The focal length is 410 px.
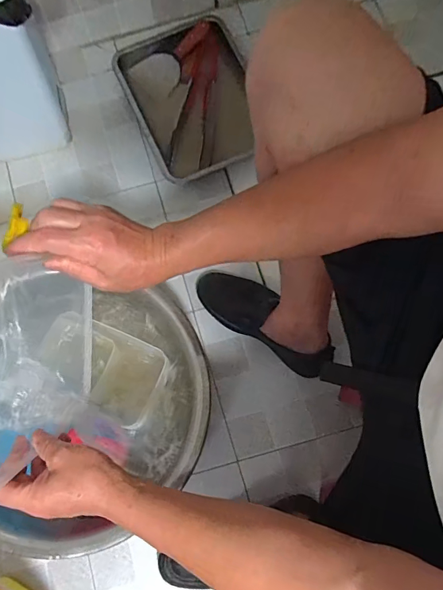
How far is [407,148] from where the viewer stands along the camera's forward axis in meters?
0.363

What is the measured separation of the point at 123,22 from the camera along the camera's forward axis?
99.6cm

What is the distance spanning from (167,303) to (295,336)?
0.735 feet

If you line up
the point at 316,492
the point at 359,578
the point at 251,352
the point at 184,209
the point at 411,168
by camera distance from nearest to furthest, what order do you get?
the point at 359,578 < the point at 411,168 < the point at 316,492 < the point at 251,352 < the point at 184,209

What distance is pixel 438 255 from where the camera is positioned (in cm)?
46.8

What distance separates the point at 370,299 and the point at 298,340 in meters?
0.222

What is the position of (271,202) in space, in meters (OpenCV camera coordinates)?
(0.046, -0.080, 0.418)

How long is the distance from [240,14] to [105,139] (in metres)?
0.417

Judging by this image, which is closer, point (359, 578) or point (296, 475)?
point (359, 578)

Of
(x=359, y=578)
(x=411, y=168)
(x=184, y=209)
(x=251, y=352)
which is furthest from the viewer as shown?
(x=184, y=209)

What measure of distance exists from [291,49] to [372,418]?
38.2 cm

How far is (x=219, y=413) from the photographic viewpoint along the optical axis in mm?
745

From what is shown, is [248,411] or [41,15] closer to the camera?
[248,411]

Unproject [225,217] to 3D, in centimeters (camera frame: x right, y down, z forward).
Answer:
(0.3, -6.9, 42.4)

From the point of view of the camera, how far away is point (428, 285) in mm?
477

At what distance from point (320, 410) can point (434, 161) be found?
511 mm

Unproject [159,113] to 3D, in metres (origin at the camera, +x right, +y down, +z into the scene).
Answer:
(-0.136, -0.361, 0.933)

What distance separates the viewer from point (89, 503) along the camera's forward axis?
0.365 metres

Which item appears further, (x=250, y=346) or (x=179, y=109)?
(x=179, y=109)

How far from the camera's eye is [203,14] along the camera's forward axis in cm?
106.5

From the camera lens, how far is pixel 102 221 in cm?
41.1

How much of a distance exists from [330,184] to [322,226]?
3.6 centimetres

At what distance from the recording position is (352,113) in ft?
1.439
